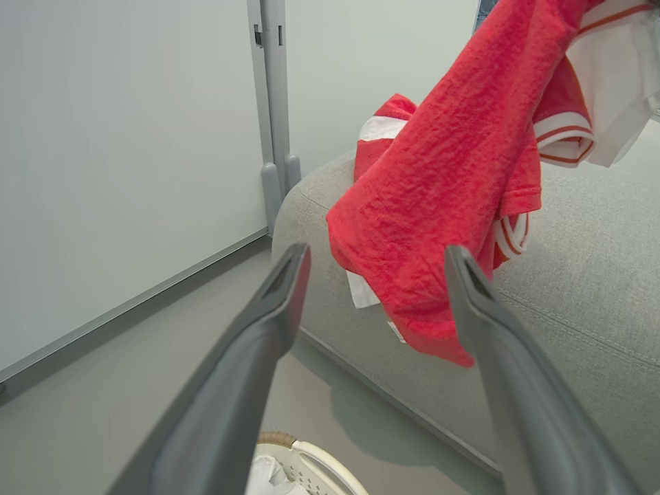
Pixel [133, 51] further away than pixel [329, 370]? (yes/no)
Answer:
No
Distance of pixel [360, 75] from the lens?
Answer:
87.1 centimetres
In three-dimensional space, how far apart are pixel [365, 430] and pixel [133, 51]?
Answer:
66.7 centimetres
